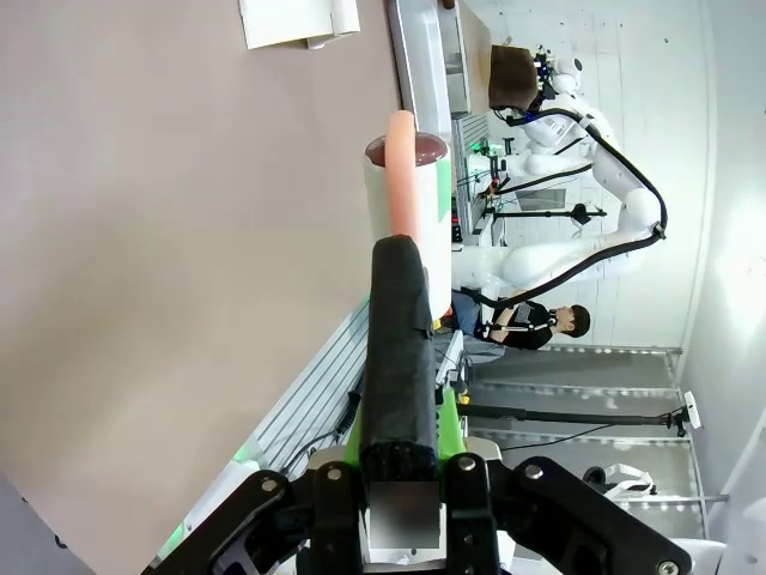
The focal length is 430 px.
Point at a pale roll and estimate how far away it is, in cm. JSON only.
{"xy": [409, 180], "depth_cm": 17.6}
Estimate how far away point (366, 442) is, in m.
0.100
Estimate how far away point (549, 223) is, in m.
3.274
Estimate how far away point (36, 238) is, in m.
0.192
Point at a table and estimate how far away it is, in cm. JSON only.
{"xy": [181, 240], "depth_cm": 30.8}
